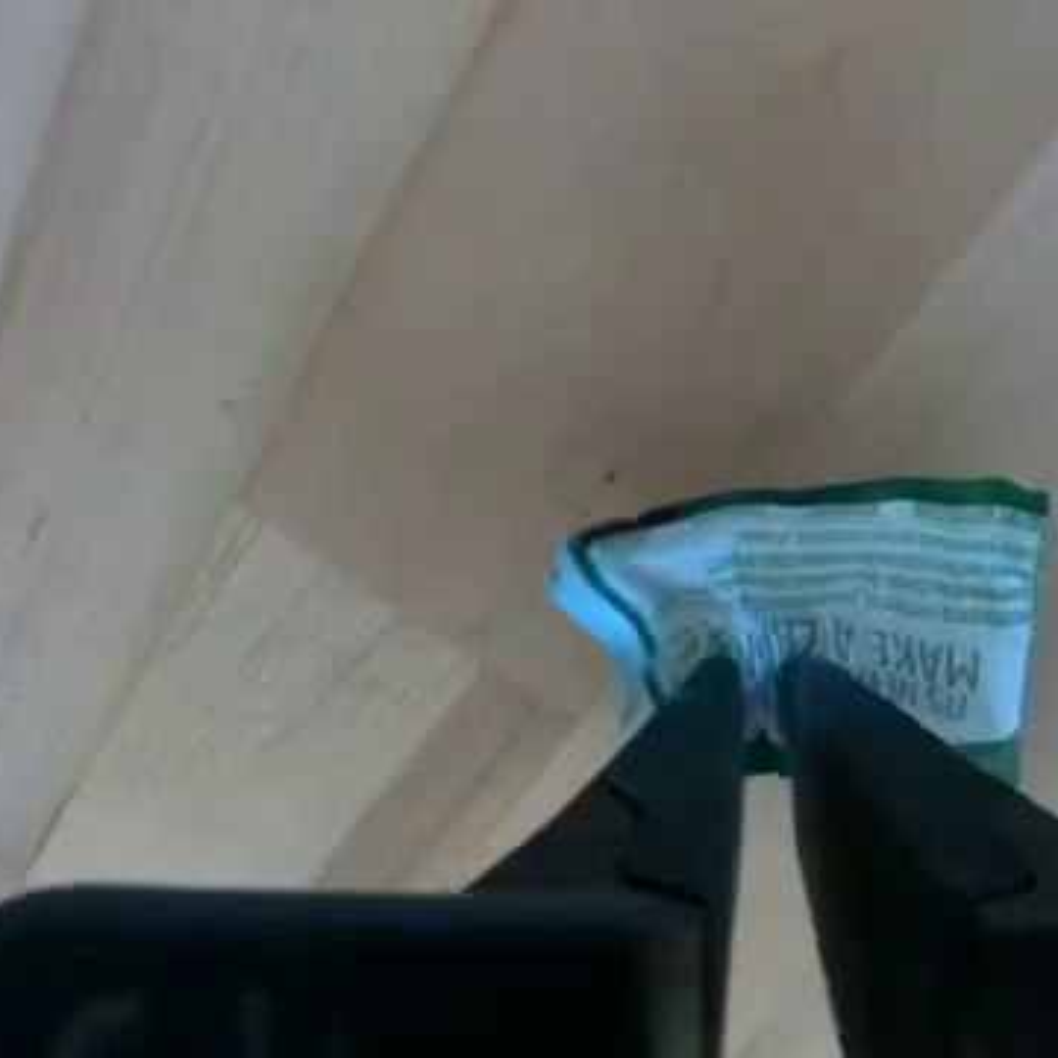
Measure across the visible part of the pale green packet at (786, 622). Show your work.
True size ~ 4.2 cm
Endpoints: (572, 615), (1030, 631)
Apparent size = sqrt((1030 - 572)**2 + (631 - 615)**2) = 458 px
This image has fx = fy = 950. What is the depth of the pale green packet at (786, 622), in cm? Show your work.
Depth = focal length * true size / apparent size = 950 * 4.2 / 458 = 8.7 cm
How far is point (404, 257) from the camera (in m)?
0.085
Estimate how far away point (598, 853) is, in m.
0.063
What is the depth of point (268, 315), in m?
0.087
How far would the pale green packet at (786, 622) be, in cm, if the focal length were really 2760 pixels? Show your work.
Depth = focal length * true size / apparent size = 2760 * 4.2 / 458 = 25.3 cm
